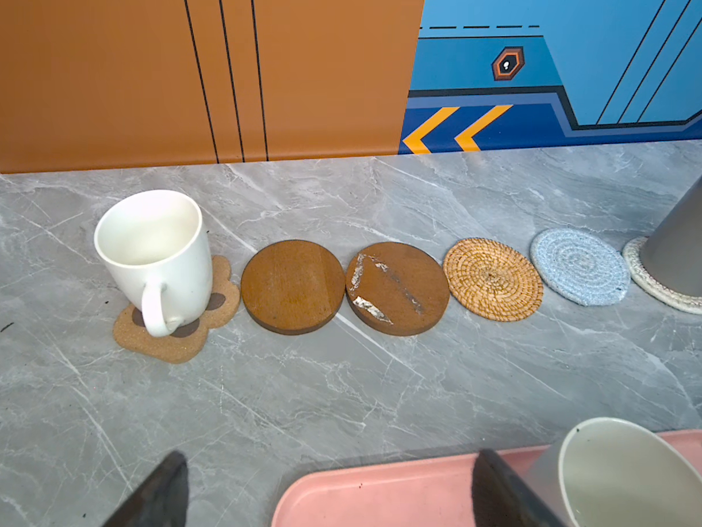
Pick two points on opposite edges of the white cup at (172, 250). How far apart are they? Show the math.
Physical size ≈ 7.5 cm
Edge pixels: (117, 285), (204, 231)
Size in the image = √((204 - 117)² + (285 - 231)²) = 102 px
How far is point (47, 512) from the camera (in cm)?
28.0
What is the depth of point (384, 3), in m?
0.458
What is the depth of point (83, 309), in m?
0.387
